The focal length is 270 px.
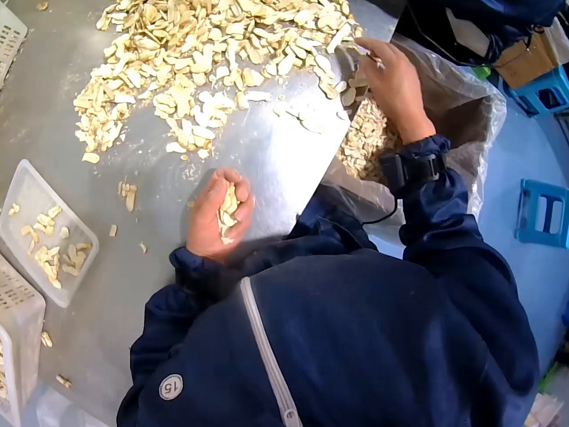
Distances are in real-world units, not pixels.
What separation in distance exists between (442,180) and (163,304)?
0.436 meters

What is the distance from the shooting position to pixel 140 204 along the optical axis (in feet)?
1.307

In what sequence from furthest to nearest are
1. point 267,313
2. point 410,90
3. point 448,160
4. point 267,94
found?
point 448,160
point 267,94
point 410,90
point 267,313

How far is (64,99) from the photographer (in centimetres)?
34.8

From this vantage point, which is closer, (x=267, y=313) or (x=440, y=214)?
(x=267, y=313)

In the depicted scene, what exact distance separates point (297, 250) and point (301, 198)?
8.4cm

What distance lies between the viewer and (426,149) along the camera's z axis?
31.3cm

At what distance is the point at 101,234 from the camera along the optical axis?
0.395 m

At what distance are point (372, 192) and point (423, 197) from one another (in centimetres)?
18.7

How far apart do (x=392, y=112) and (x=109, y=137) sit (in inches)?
17.42

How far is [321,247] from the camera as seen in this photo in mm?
398

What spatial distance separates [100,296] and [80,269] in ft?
0.214

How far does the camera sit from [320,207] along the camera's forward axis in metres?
0.525

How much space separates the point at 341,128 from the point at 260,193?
0.166 meters

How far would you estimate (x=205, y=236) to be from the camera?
0.353 meters

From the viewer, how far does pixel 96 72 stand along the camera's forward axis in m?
0.338

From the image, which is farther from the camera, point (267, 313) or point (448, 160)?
point (448, 160)

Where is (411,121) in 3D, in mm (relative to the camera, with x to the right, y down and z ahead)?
(176, -120, 321)

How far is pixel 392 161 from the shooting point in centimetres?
35.9

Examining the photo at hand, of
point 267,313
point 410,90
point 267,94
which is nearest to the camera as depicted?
point 267,313

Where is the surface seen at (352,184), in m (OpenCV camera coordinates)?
(0.135, -0.055, 0.522)

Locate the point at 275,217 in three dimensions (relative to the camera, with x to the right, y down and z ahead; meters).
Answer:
(-0.014, 0.007, 0.424)

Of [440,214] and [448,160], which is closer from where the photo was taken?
[440,214]
